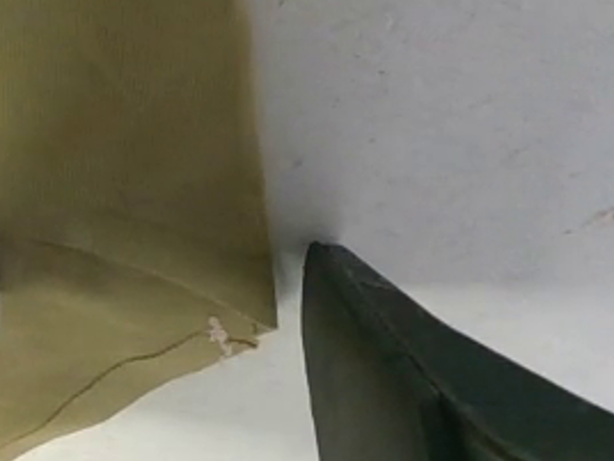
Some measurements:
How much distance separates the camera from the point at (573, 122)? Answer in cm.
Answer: Somewhere near 13.6 centimeters.
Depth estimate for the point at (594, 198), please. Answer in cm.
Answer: 14.7 centimeters or so.
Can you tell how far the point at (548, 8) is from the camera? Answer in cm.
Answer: About 12.3 centimeters.
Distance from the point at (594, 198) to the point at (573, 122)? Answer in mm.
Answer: That's roughly 15 millimeters.
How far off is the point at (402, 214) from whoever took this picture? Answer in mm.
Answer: 146 millimeters or so.
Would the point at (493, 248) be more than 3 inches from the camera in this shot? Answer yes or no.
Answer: Yes.
